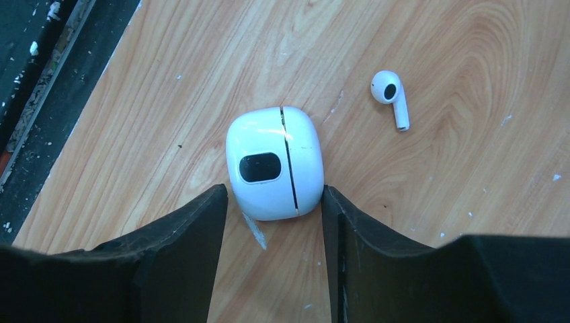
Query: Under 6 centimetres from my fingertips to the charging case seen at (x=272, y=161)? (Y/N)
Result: Y
